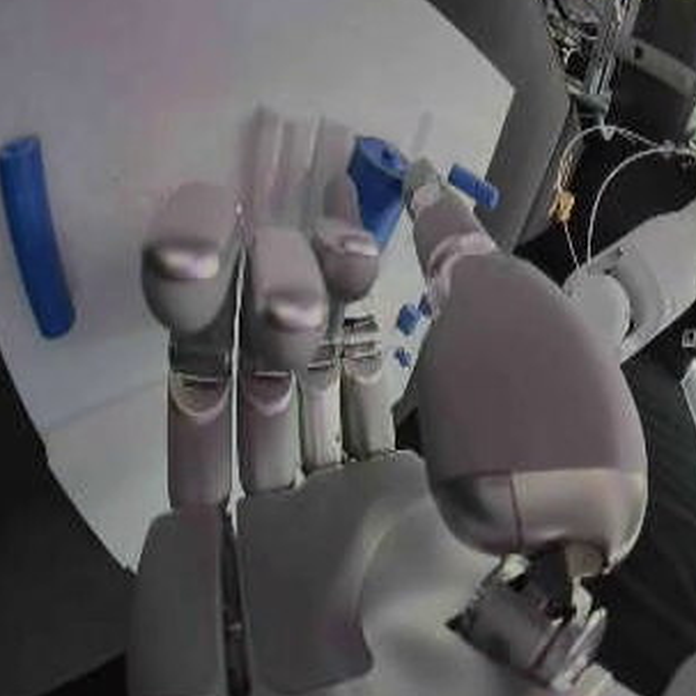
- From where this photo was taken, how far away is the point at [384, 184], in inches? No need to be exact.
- 5 inches
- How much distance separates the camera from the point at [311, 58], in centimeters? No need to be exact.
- 11 centimeters
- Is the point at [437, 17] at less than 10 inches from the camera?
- yes
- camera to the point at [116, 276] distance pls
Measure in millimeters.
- 106 millimeters
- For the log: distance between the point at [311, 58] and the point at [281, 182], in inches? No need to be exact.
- 2 inches
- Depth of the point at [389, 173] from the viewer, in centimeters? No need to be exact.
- 13 centimeters
